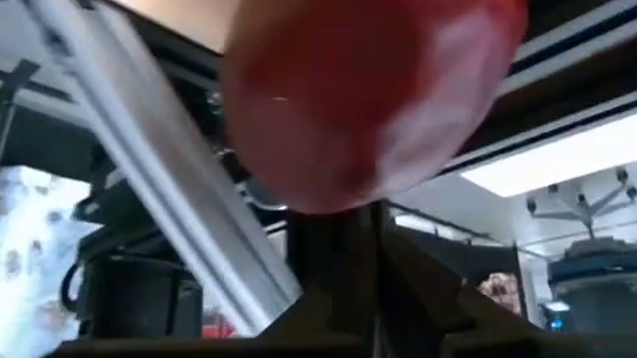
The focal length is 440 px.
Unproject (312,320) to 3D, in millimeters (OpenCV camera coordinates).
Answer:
(-1, 20, 62)

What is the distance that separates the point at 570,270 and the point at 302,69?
2.551 m

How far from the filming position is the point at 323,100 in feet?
0.312

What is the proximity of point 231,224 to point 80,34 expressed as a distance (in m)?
0.071

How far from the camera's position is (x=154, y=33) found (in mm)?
143

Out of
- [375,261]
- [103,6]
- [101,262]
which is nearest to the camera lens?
[375,261]

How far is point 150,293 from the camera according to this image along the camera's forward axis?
35.2 cm

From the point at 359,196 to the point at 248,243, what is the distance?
0.055m

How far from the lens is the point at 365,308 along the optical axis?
67 millimetres

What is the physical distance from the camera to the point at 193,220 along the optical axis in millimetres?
135

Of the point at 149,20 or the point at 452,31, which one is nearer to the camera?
the point at 452,31

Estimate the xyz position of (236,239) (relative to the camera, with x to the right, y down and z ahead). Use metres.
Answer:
(-0.026, 0.019, 0.142)

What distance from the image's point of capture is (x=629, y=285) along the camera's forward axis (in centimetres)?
202.4

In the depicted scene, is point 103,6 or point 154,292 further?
point 154,292

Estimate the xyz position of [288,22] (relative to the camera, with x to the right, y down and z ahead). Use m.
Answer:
(-0.006, -0.034, 0.094)

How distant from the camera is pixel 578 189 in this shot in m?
2.733

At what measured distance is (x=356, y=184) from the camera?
0.102m

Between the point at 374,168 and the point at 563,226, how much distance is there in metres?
3.426

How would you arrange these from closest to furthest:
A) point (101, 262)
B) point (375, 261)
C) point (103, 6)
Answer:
point (375, 261) → point (103, 6) → point (101, 262)

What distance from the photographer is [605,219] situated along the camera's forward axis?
2.794 m

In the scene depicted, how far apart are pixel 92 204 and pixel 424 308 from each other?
316 mm

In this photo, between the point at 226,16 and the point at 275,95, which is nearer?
the point at 275,95

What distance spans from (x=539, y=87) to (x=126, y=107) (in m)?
0.151
